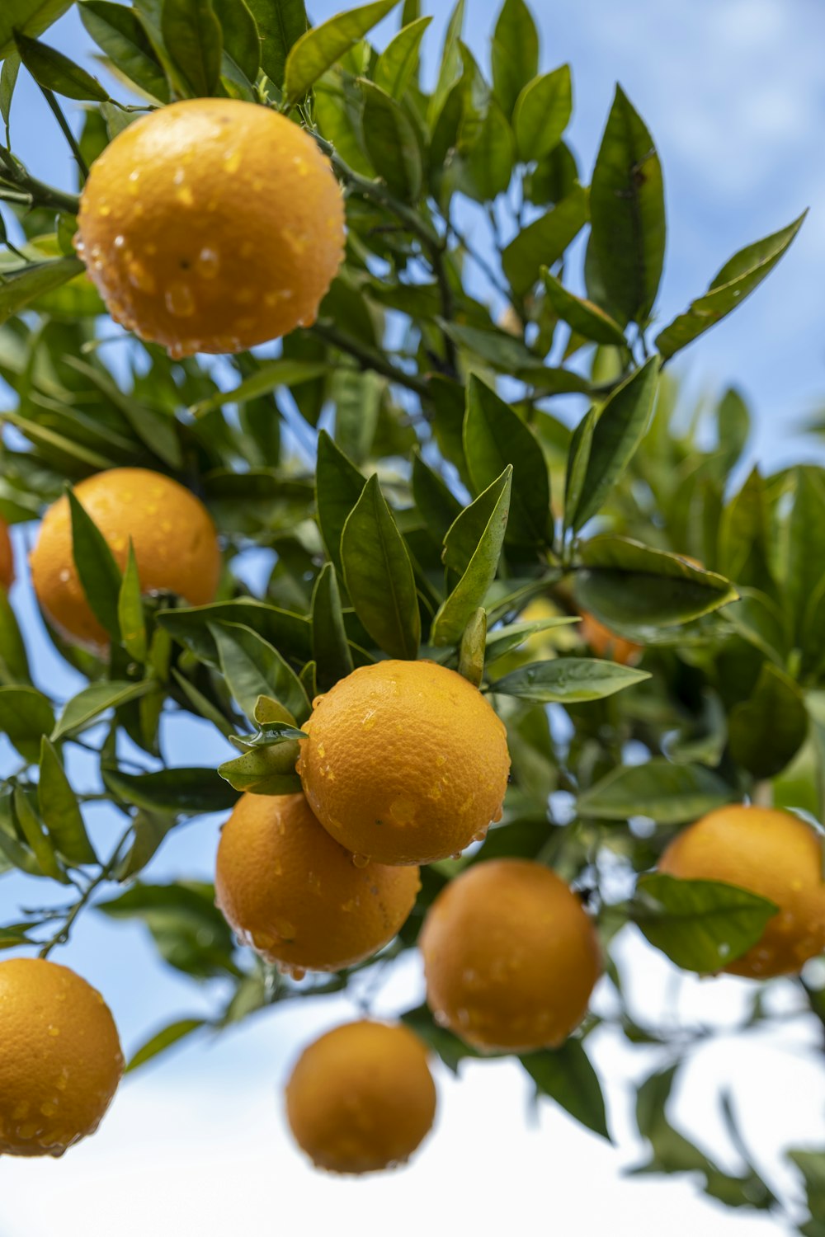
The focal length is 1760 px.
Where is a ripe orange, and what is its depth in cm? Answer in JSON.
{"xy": [212, 225], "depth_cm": 46.8}
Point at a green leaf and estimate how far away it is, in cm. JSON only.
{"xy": [627, 213], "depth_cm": 60.4}
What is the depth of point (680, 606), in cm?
57.8
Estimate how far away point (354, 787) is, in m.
0.476
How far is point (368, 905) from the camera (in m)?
0.516
